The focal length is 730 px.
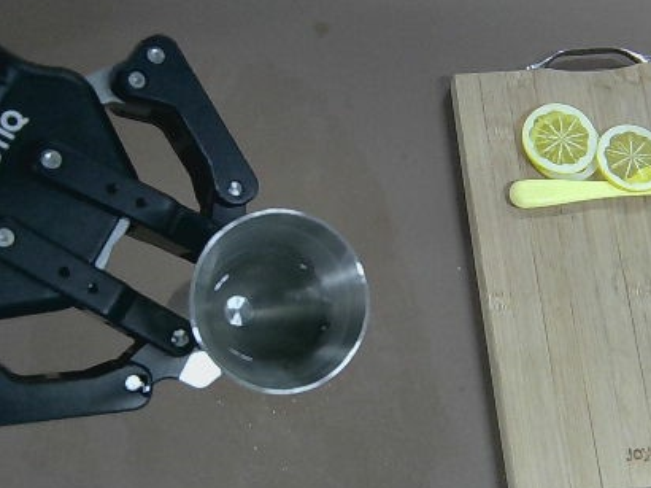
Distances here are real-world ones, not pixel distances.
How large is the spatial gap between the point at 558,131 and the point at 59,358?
40.7 centimetres

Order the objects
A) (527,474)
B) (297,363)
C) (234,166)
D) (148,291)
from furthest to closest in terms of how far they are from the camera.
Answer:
(148,291) > (527,474) > (234,166) > (297,363)

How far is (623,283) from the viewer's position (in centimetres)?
54.0

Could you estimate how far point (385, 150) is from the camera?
58.1 centimetres

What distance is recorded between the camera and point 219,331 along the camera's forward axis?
22.1 cm

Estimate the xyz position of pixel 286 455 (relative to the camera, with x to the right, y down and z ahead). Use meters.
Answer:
(-0.027, 0.150, 0.521)

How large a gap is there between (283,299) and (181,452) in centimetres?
33.6

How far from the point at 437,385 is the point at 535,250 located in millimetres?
126

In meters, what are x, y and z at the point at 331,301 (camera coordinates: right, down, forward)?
(0.002, 0.017, 0.212)

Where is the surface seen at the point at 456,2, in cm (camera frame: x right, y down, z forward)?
(11.0, -20.3, 61.6)

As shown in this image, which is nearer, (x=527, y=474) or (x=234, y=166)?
(x=234, y=166)

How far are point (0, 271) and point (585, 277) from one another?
0.437 metres

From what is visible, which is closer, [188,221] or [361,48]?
[188,221]

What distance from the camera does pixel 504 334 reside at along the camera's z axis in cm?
53.1

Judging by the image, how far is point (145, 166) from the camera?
57.3 cm

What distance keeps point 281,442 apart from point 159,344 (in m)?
0.318

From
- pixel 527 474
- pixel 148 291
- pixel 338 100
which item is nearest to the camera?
pixel 527 474

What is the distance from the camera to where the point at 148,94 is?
0.230 metres

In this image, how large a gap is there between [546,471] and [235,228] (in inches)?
15.48

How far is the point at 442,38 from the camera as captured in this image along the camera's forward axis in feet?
1.991

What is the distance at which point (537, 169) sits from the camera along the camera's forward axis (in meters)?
0.559

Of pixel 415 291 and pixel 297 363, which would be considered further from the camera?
pixel 415 291

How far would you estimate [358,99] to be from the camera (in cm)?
59.2
